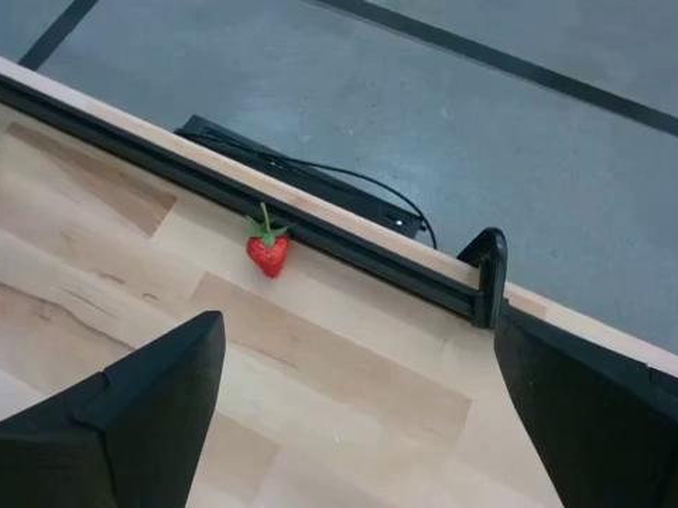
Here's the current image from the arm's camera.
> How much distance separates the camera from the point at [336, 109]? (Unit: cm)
147.3cm
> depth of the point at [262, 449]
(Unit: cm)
31.8cm
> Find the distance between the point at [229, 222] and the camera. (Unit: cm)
37.6cm
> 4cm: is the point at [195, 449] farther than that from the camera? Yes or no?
yes
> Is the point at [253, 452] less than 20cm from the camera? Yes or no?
no
